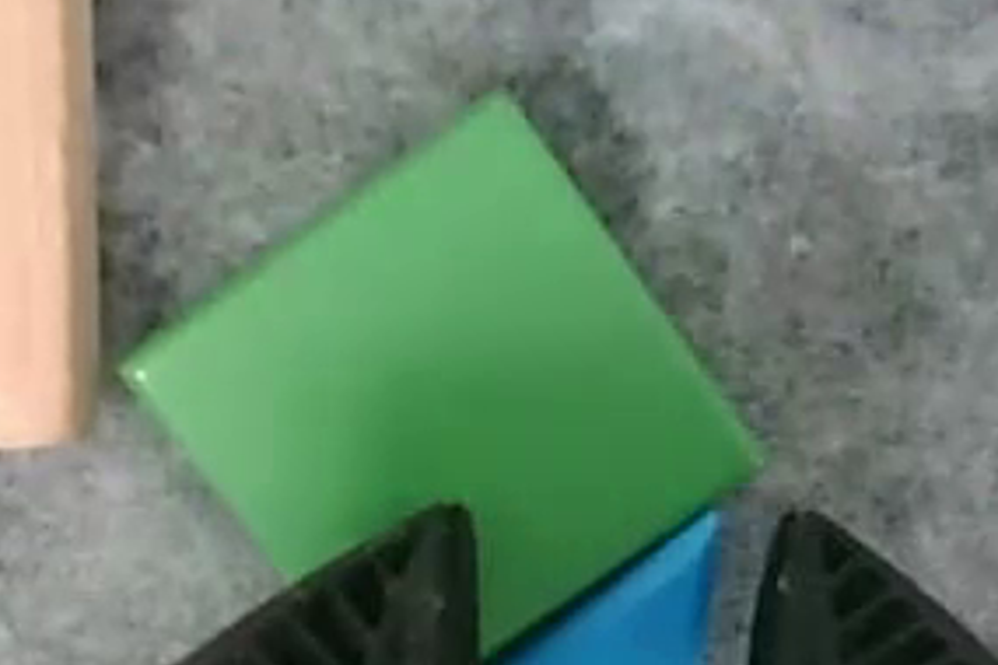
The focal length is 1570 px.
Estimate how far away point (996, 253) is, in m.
0.130
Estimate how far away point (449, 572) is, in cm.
11.5
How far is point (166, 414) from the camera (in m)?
0.119
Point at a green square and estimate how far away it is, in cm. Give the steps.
Location: (456, 341)
Opposite edges: (259, 545), (634, 275)
Span in pixels = sqrt((634 - 259)^2 + (545 - 275)^2) = 462 px
Physical span ≈ 3.5 cm
Distance from the camera = focal length * physical span / span in pixels = 1570 * 3.5 / 462 = 11.9 cm
